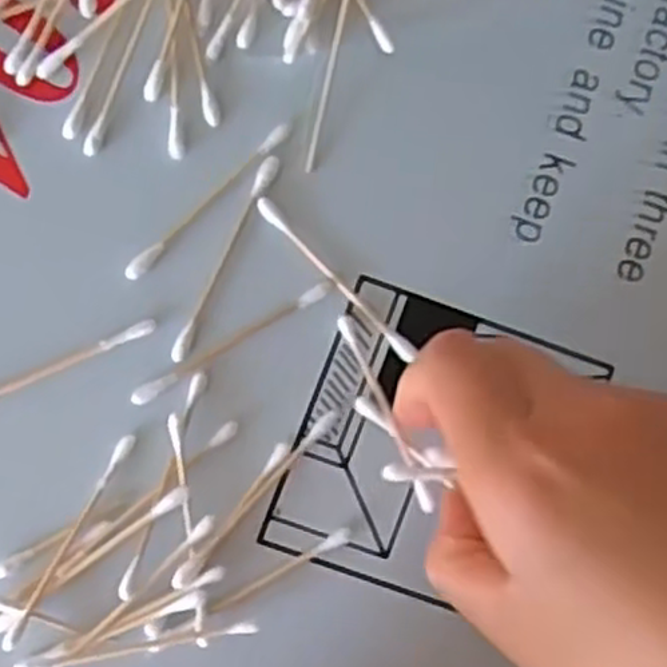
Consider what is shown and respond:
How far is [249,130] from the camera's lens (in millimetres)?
306

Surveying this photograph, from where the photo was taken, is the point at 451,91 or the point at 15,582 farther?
the point at 451,91

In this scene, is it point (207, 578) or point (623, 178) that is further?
point (623, 178)

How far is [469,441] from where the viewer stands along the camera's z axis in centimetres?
21.9

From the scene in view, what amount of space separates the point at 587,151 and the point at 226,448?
15.6 centimetres

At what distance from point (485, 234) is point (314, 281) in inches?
2.35

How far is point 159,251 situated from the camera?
0.980ft

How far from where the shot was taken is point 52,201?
30.0 cm

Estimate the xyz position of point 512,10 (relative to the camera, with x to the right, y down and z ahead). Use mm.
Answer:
(60, -109, 319)

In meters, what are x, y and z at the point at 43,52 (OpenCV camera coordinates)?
(-0.093, -0.090, 0.303)

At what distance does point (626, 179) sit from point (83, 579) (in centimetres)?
22.0

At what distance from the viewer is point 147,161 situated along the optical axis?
303 mm

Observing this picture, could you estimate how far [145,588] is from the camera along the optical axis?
11.06 inches

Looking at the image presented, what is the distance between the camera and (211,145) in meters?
0.30

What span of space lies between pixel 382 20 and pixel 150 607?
0.20 metres

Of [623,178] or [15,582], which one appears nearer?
[15,582]

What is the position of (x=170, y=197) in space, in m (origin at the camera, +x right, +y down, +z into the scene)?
(-0.052, -0.044, 0.301)

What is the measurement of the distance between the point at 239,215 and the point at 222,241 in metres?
0.01

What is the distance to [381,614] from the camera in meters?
0.34

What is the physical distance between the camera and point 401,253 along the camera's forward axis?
30.9 centimetres

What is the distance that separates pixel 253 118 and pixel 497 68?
8.4 cm
